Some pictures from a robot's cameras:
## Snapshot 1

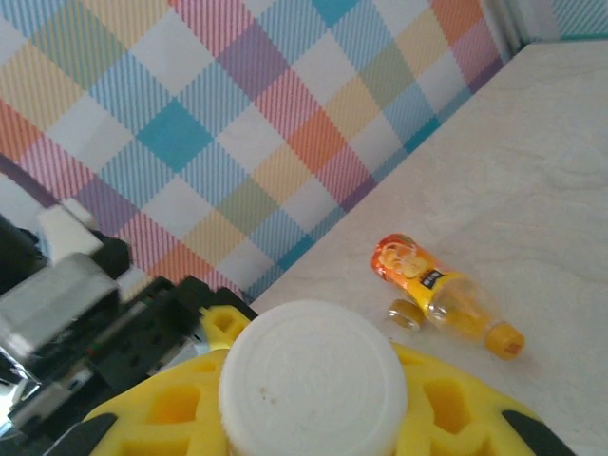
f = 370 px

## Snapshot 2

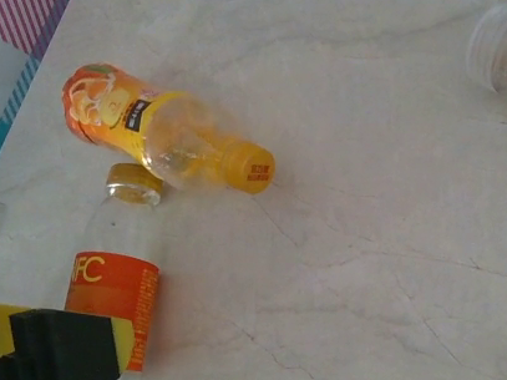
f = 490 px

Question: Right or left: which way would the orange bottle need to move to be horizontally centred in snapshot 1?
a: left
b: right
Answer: a: left

